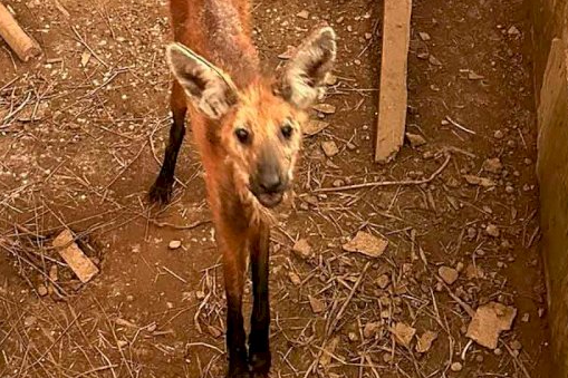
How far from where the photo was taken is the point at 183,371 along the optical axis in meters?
4.12

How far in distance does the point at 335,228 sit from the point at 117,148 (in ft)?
4.53

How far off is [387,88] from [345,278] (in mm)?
1209

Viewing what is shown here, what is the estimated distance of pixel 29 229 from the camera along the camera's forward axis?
15.1 feet

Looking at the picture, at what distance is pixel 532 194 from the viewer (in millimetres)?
4705

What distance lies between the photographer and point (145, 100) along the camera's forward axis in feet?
16.9

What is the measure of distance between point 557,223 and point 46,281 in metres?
2.63

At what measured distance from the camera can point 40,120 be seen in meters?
5.04

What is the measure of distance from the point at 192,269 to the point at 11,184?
47.2 inches

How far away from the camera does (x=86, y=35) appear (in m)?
5.44

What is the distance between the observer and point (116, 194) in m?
4.77

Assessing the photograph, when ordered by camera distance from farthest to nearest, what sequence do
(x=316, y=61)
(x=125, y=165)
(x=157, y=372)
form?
(x=125, y=165), (x=157, y=372), (x=316, y=61)

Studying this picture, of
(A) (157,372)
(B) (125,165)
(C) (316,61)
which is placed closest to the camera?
(C) (316,61)

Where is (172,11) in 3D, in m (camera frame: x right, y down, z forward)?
(-0.58, -0.92, 4.34)

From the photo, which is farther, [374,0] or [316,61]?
[374,0]

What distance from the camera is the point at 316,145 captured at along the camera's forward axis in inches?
195

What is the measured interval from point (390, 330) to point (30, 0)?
128 inches

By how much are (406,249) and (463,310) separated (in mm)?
452

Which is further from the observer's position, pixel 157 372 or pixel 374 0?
pixel 374 0

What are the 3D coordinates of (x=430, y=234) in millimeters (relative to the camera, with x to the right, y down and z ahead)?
(794, 248, 4588)

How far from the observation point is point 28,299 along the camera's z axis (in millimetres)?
4358

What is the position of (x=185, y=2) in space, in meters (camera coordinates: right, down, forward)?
(-0.49, -0.93, 4.19)
